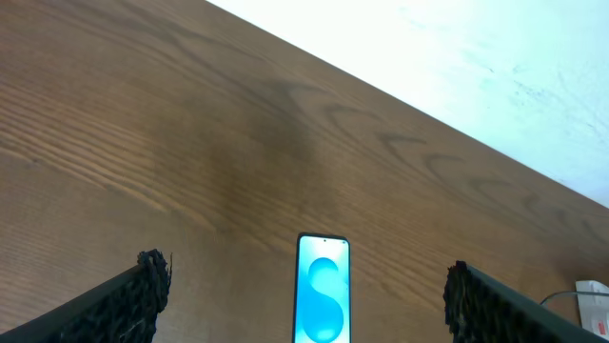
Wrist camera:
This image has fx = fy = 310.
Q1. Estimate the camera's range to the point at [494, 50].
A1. 460 mm, roughly.

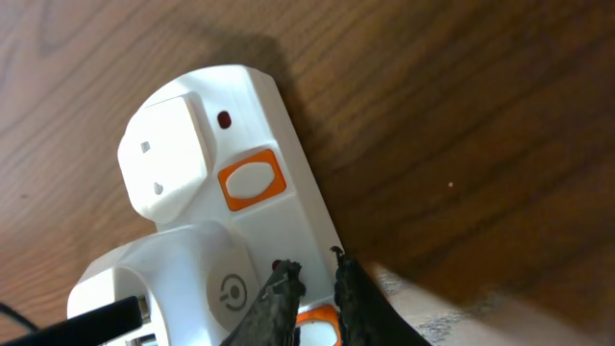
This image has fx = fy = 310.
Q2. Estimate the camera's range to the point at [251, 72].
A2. 111 mm, roughly.

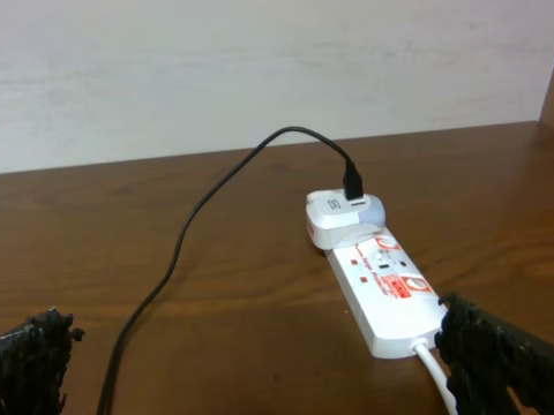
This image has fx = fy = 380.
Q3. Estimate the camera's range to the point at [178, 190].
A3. 500 mm, roughly.

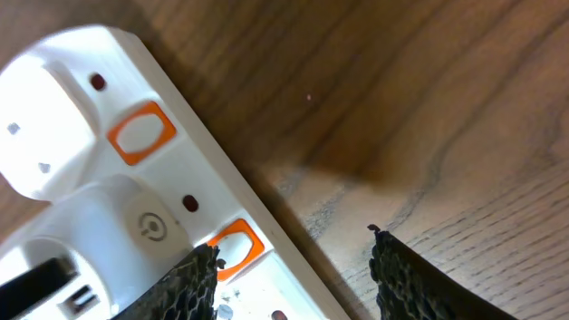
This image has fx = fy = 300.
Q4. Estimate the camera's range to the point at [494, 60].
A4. 101 mm, roughly.

